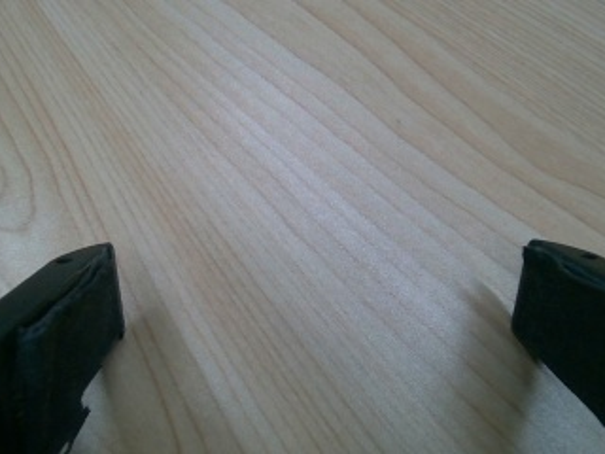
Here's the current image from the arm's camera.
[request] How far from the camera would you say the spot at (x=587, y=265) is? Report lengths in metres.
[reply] That's 0.074 metres.
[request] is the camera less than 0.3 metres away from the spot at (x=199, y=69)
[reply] yes
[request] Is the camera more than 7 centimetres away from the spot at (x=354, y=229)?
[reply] yes
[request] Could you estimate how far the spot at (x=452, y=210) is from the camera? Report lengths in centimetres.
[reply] Its depth is about 11.7 centimetres.
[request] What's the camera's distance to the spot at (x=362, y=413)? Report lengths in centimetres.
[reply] 9.2 centimetres from the camera.
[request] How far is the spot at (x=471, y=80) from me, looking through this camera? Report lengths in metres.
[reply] Looks like 0.140 metres.
